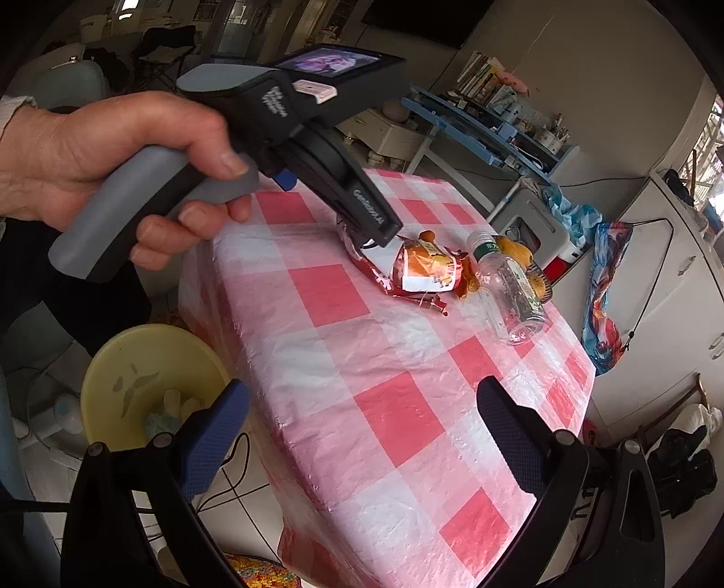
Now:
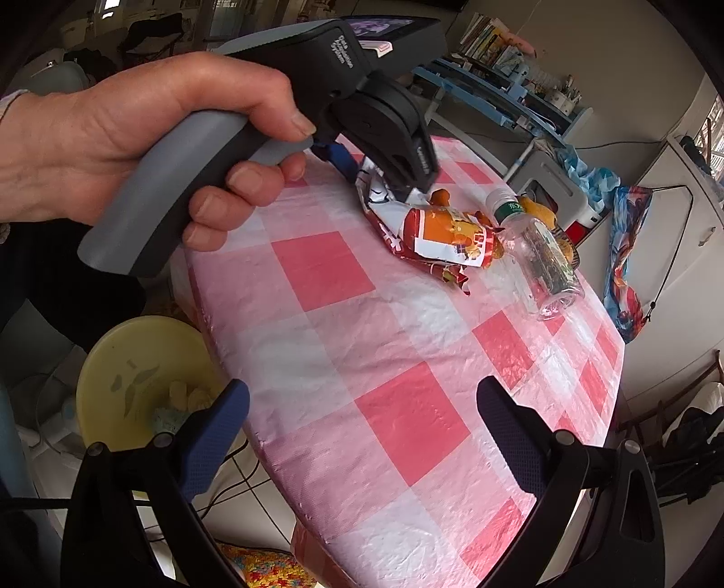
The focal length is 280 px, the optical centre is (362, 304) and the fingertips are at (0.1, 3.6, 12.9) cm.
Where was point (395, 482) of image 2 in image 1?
[384, 462]
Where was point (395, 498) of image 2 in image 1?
[384, 475]
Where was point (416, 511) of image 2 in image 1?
[401, 488]
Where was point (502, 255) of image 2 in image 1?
[478, 288]
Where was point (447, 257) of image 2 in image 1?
[427, 288]
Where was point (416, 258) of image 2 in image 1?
[404, 293]
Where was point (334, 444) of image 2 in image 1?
[337, 428]
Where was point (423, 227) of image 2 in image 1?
[407, 265]
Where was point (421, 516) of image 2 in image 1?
[405, 492]
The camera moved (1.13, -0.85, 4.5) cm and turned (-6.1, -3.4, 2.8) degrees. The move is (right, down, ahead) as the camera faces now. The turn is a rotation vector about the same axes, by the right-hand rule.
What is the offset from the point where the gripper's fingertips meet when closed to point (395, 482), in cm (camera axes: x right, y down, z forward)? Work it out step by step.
Match in image 1: (384, 462)
Lens distortion: too large to triangulate
Depth by eye ≈ 12.2 cm
Right of the camera ≈ 1.7 cm
Down from the camera ≈ 9.2 cm
Offset = (right, down, depth) - fingertips = (1.7, 9.2, 12.2) - (0.1, 3.6, 12.9) = (1.6, 5.6, -0.7) cm
Is that point where the fingertips would close? no
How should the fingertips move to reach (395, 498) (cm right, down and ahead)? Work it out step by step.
Match in image 1: (384, 475)
Lens distortion: too large to triangulate
Depth by eye ≈ 11.7 cm
Right of the camera ≈ 1.7 cm
Down from the camera ≈ 10.0 cm
Offset = (right, down, depth) - fingertips = (1.7, 10.0, 11.7) - (0.1, 3.6, 12.9) = (1.6, 6.4, -1.2) cm
Is that point where the fingertips would close? no
